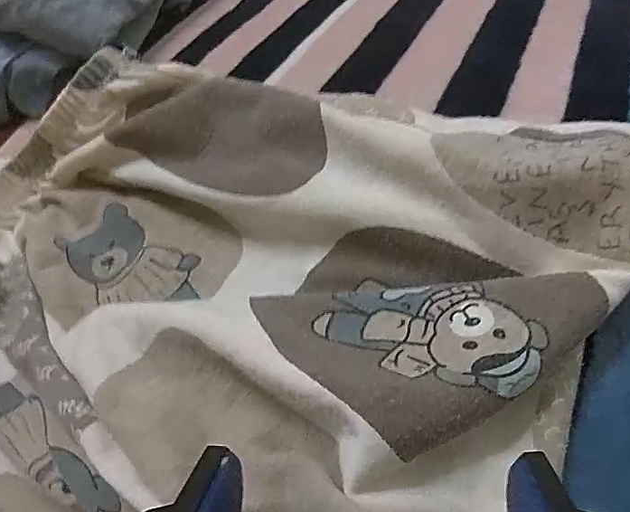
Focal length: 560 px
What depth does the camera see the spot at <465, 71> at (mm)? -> 281 mm.
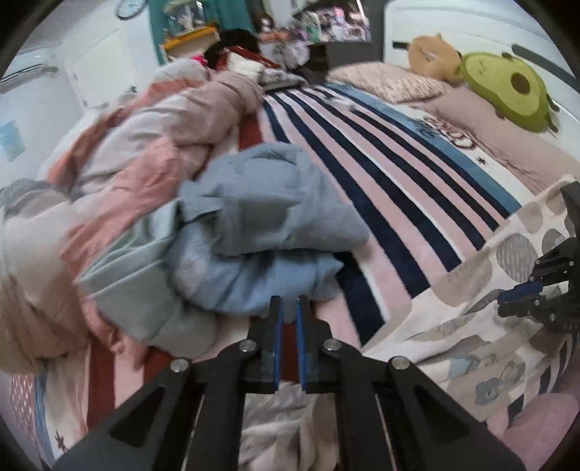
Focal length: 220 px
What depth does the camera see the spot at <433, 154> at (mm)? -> 407 mm.
